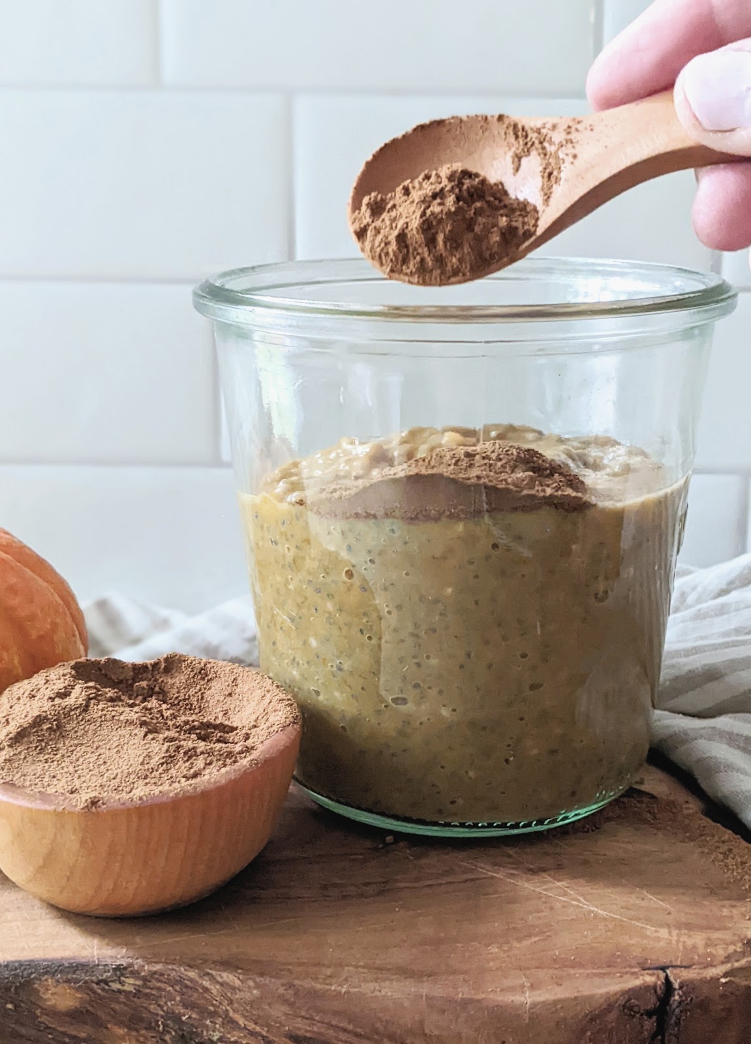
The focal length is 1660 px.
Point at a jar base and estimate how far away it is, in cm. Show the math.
Pixel: (459, 828)
Opposite edges: (308, 797), (625, 791)
Size in the image = √((625 - 308)² + (797 - 791)²) = 317 px
Actual size ≈ 6.4 cm
Depth = focal length × actual size / size in the image = 1660 × 6.4 / 317 = 33.5 cm
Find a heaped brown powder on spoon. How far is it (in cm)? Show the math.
Pixel: (462, 201)
Opposite edges: (371, 260), (582, 122)
Size in the image = √((582 - 371)² + (260 - 122)²) = 252 px
Actual size ≈ 4.8 cm
Depth = focal length × actual size / size in the image = 1660 × 4.8 / 252 = 31.6 cm
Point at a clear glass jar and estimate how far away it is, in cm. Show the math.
Pixel: (455, 556)
Opposite edges: (459, 288), (471, 835)
Size in the image = √((471 - 459)² + (835 - 288)²) = 547 px
Actual size ≈ 10.7 cm
Depth = focal length × actual size / size in the image = 1660 × 10.7 / 547 = 32.5 cm
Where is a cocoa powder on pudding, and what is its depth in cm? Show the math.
Pixel: (455, 485)
Opposite edges: (308, 497), (578, 476)
Size in the image = √((578 - 308)² + (497 - 476)²) = 271 px
Actual size ≈ 5.1 cm
Depth = focal length × actual size / size in the image = 1660 × 5.1 / 271 = 31.2 cm
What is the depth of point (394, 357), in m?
0.314
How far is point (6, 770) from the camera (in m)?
0.305
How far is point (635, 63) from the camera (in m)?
0.361
